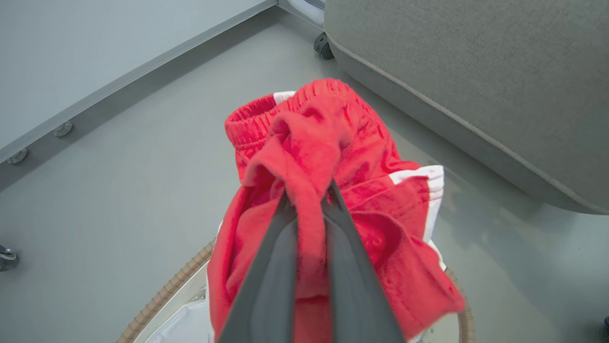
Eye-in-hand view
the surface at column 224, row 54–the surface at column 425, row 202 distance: 595mm
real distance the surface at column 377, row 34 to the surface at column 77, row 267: 597mm
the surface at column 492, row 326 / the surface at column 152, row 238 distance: 535mm
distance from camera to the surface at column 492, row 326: 320mm
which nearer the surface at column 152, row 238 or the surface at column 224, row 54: the surface at column 152, row 238
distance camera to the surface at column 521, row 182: 365mm
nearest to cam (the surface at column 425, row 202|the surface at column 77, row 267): the surface at column 425, row 202
